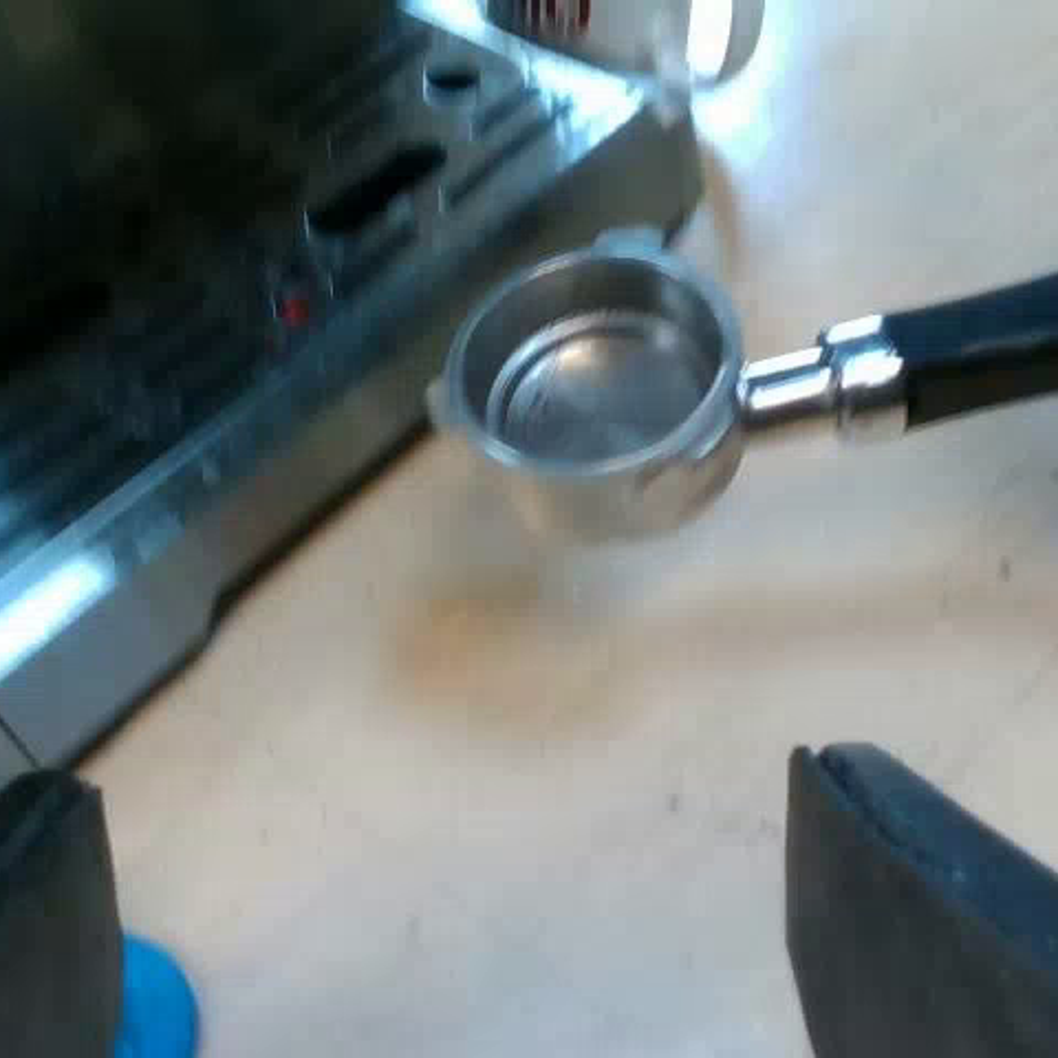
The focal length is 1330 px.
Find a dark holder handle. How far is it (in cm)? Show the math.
Pixel: (1017, 342)
Opposite edges: (991, 292), (1018, 399)
Span in the image = sqrt((1018 - 991)**2 + (399 - 292)**2) = 110 px
True span ~ 2.3 cm
Distance from the camera = focal length * true span / span in the image = 1330 * 2.3 / 110 = 27.8 cm
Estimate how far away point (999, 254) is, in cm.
45.9
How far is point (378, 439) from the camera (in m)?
0.393
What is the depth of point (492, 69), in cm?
45.4
